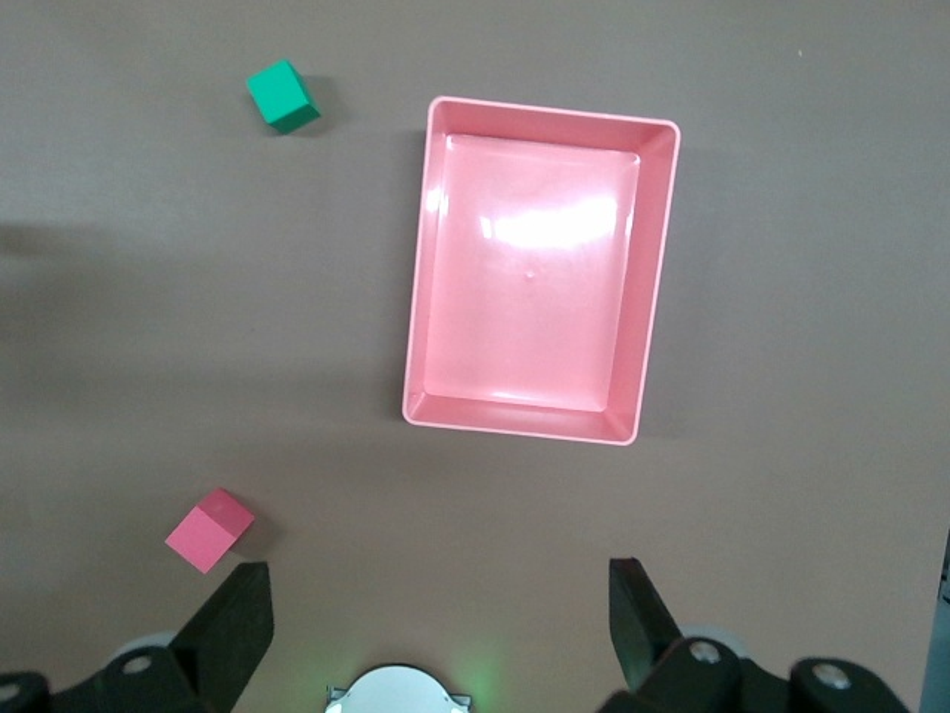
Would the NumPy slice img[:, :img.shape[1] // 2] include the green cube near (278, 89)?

yes

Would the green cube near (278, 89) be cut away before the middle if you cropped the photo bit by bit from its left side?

yes

